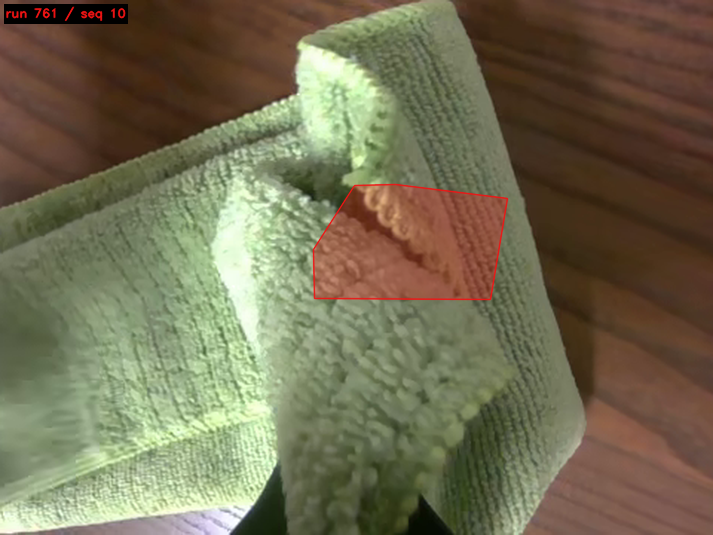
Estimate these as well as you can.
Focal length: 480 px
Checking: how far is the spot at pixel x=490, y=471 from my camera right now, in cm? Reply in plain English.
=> The distance from the camera to the spot at pixel x=490, y=471 comes out to 11.8 centimetres.
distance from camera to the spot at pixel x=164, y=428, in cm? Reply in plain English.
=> In camera coordinates, the spot at pixel x=164, y=428 has a depth of 13.3 centimetres.
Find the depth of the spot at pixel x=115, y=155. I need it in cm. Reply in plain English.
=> The spot at pixel x=115, y=155 lies at roughly 15.9 centimetres from the camera.
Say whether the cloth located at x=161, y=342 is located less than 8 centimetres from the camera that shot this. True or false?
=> False
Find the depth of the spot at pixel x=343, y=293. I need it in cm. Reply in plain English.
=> Judging by eye, the spot at pixel x=343, y=293 is 9.3 centimetres from the camera.
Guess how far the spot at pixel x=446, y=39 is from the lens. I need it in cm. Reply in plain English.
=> Looking through the camera, the spot at pixel x=446, y=39 is about 11.7 centimetres away.
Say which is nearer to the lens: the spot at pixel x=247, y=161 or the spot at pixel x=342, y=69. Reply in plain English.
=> Checking the spot at pixel x=247, y=161 against the spot at pixel x=342, y=69, the one with less depth is the spot at pixel x=342, y=69.
